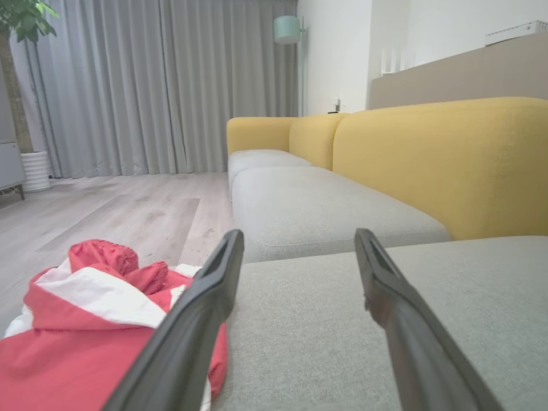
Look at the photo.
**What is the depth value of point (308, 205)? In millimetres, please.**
about 821 millimetres

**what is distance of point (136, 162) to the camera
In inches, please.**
about 141.3 inches

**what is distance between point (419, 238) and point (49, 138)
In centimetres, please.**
about 405.5 centimetres

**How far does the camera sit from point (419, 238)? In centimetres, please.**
about 68.2 centimetres

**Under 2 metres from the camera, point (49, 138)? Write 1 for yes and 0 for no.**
0

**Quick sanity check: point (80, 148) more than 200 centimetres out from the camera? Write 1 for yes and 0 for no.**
1

